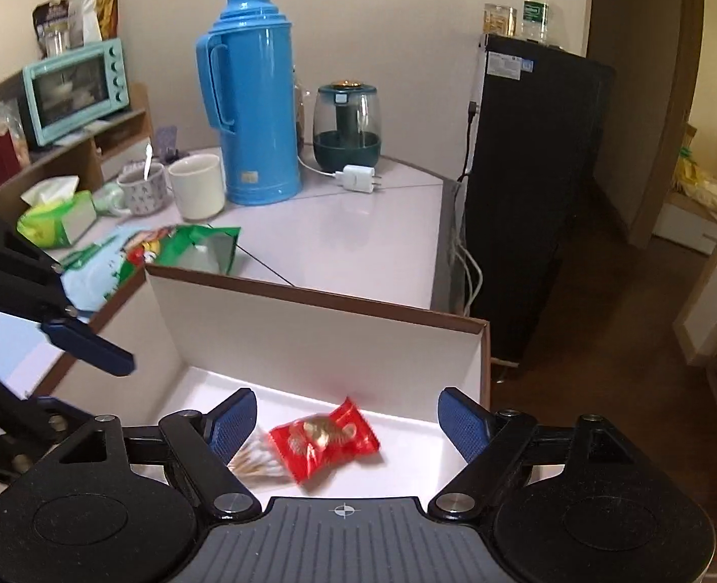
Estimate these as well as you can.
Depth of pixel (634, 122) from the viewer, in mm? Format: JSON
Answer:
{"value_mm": 1901}
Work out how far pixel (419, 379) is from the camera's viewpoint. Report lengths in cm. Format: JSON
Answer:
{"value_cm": 26}
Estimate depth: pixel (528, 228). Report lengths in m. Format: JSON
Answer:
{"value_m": 0.85}
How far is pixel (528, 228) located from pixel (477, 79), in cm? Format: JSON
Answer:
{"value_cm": 43}
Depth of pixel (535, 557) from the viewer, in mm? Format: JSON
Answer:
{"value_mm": 40}
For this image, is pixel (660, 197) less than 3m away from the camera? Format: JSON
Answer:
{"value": true}
